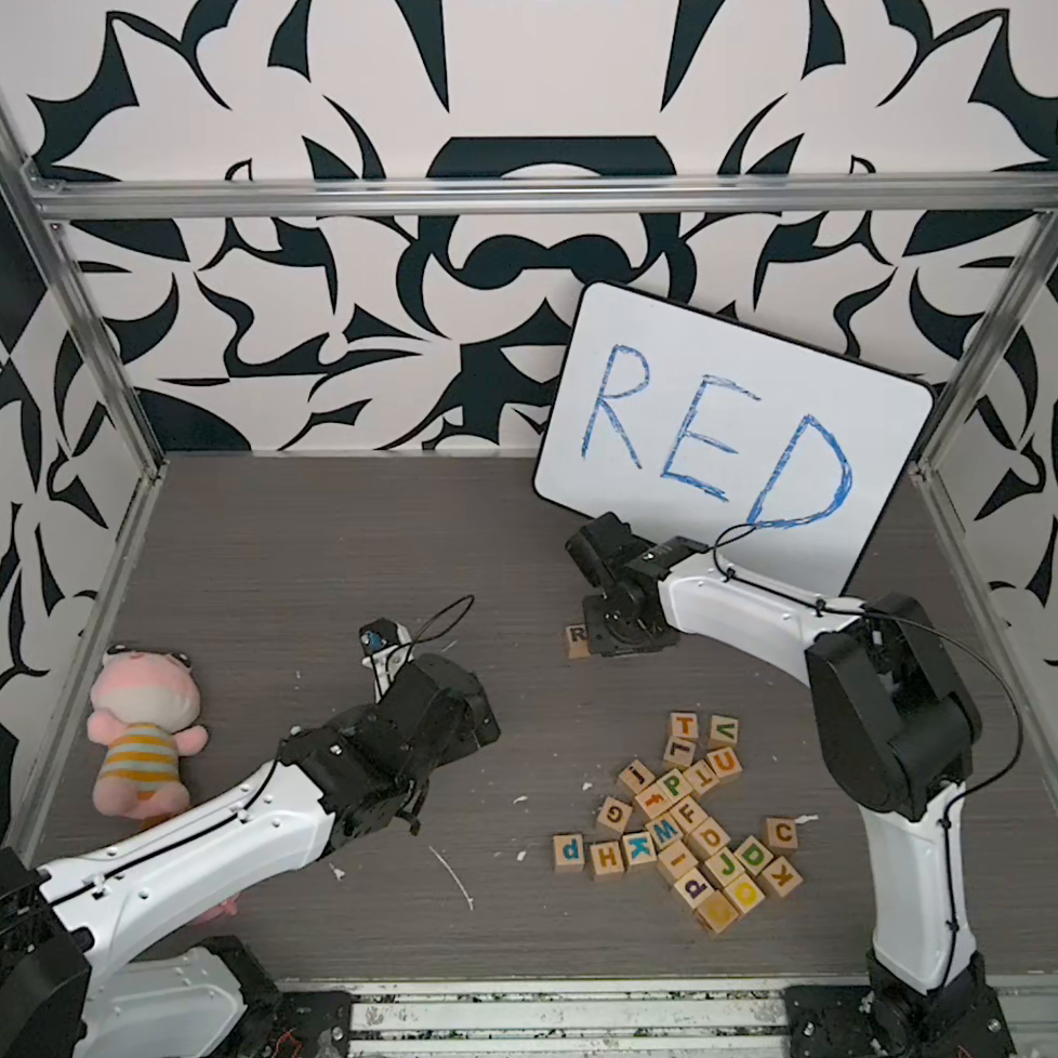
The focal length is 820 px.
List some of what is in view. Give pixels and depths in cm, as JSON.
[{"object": "wooden block letter D", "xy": [752, 854], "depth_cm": 83.6}, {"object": "wooden block letter H", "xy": [606, 856], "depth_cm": 83.5}, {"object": "wooden block letter G", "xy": [612, 817], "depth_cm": 85.9}, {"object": "yellow faced wooden block", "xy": [715, 910], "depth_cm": 80.4}, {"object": "wooden block letter J", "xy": [726, 865], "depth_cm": 83.1}, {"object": "pink plush toy", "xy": [147, 703], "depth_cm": 89.3}]
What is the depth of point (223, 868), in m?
0.501
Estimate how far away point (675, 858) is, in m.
0.833
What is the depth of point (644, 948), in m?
0.808
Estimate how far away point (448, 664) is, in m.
0.685
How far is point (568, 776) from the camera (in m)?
0.923
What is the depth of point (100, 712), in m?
0.875
